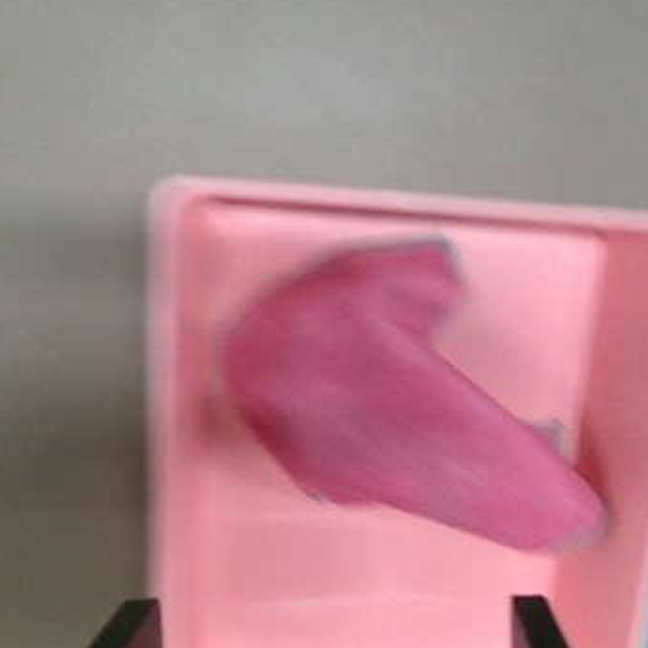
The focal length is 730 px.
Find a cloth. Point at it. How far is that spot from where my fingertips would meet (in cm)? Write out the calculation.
Where the fingertips would meet: pixel (337, 618), depth ~ 16.4 cm
Cloth: pixel (401, 418), depth ~ 37.6 cm
Ahead = object depth - fingertip depth = 37.6 - 16.4 = 21.2 cm
Right of the fingertips ~ 1.9 cm
Down from the fingertips ~ -2.6 cm
Straight-line distance = sqrt(ahead**2 + right**2 + down**2) = sqrt(21.2**2 + 1.9**2 + (-2.6)**2) = 21.4 cm
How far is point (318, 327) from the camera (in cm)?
37.6
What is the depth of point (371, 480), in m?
0.382
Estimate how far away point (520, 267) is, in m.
0.418
